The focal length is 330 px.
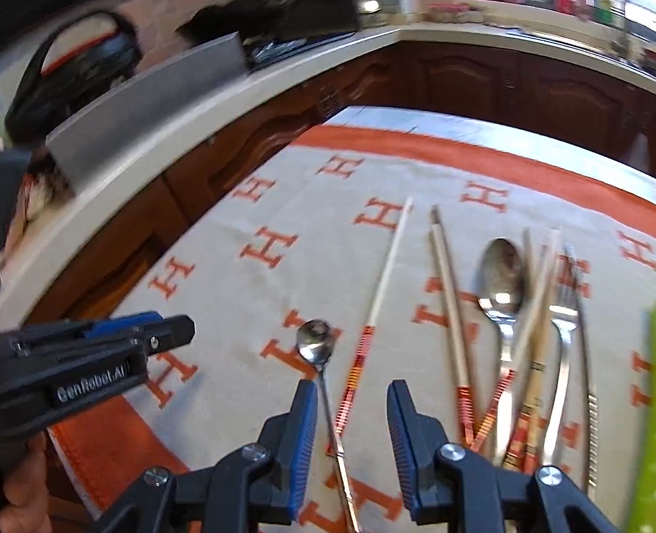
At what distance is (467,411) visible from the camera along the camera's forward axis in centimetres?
16.5

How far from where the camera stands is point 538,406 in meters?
0.15

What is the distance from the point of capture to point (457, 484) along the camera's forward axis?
0.201 ft

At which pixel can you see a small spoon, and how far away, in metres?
[315,342], 0.215 metres

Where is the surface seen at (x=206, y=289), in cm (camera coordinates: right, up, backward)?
(-11.2, -1.9, -28.6)

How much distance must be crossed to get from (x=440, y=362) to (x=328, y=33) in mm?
977

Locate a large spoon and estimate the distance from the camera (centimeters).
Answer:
(504, 278), 20.7 centimeters

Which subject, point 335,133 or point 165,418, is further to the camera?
point 335,133

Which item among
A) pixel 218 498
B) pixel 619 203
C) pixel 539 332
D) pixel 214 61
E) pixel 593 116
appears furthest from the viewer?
pixel 593 116

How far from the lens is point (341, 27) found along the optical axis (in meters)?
0.78

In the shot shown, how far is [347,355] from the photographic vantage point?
212mm

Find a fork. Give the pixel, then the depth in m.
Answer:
(568, 321), 0.188 m

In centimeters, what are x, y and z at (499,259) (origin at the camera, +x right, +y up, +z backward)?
(12.3, 0.8, -21.4)

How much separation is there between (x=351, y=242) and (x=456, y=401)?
6.38 inches

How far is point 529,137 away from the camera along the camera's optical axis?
1.277 feet

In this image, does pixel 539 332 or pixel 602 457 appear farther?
pixel 539 332

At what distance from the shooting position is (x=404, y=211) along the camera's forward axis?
0.30m

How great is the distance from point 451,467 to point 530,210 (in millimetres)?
289

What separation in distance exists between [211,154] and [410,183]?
0.970 feet

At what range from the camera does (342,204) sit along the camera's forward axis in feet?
1.08
